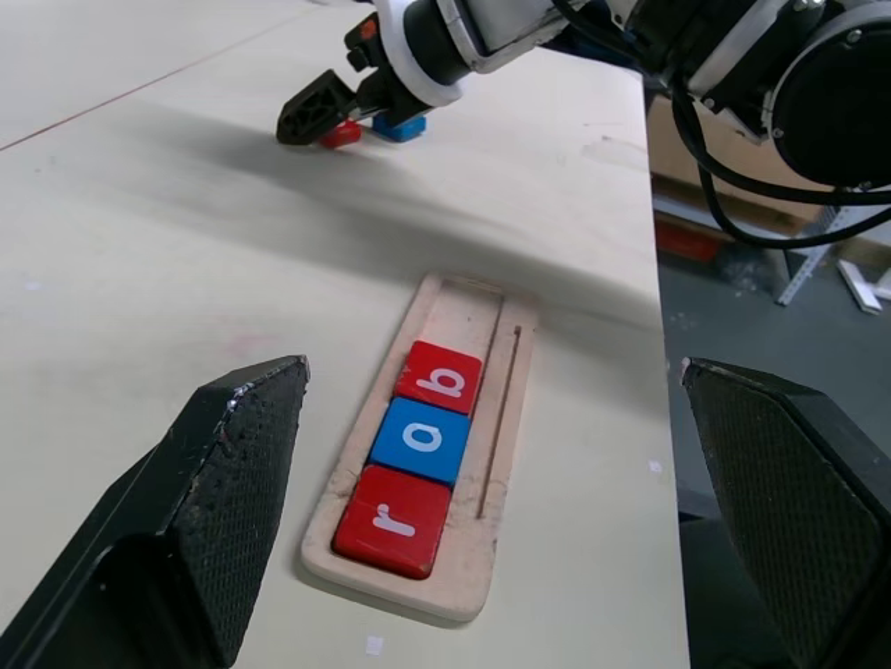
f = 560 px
To fit around the blue block at <422, 438>, the fingers should spread 1.3 in.
